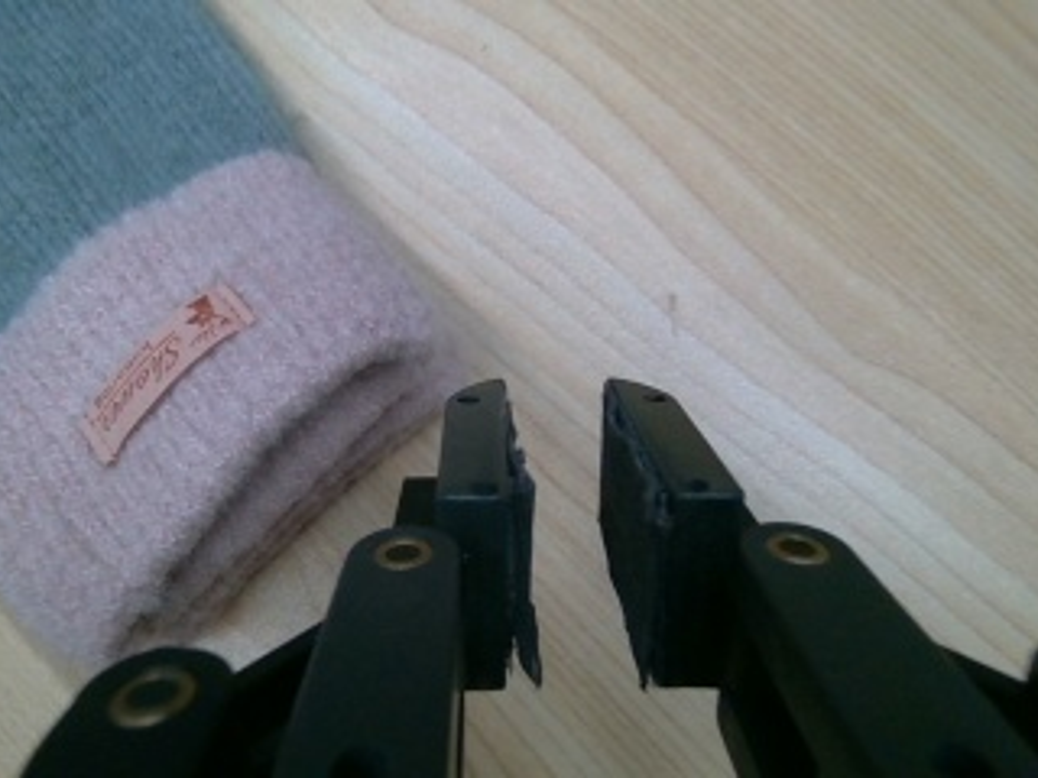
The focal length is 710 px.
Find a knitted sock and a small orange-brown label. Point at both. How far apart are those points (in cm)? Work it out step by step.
Knitted sock: pixel (63, 186), depth ≈ 14.2 cm
Small orange-brown label: pixel (212, 316), depth ≈ 10.8 cm
Offset in the image plane ≈ 5.4 cm
Depth offset = 14.2 - 10.8 = 3.4 cm
Straight-line distance = √(offset in the image plane² + depth offset²) = √(5.4² + 3.4²) = 6.4 cm
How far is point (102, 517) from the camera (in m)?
0.10
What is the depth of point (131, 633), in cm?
10.8
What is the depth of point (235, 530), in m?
0.12
